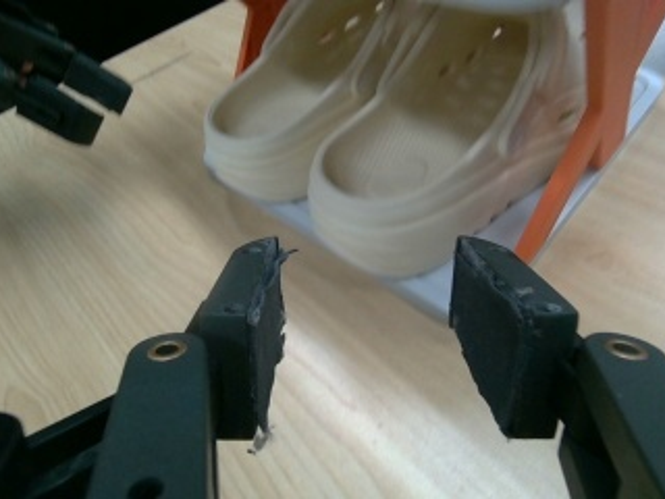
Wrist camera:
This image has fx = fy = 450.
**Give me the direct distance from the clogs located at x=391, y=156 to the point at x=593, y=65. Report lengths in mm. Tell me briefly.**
I'd say 109 millimeters.

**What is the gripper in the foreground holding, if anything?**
It isn't holding anything; its jaws are open and empty.

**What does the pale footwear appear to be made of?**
Foam or rubber

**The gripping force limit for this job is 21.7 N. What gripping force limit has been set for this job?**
21.7 N

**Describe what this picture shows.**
A robot gripper with open dark jaws faces a pair of cream clogs on a pale rack with orange supports, standing on a light wood-look surface, with part of another dark gripper at the upper left.

